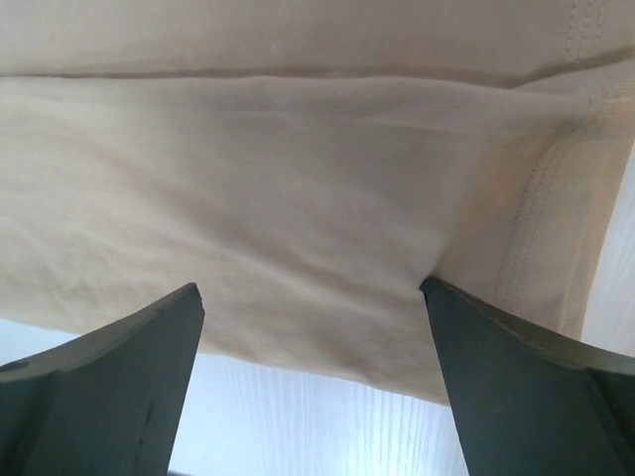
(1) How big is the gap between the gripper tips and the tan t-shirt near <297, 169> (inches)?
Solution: 1.8 in in a straight line.
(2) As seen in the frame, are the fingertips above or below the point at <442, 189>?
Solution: The fingertips appear below the point at <442, 189> in the frame.
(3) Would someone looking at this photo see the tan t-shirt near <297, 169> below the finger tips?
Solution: No.
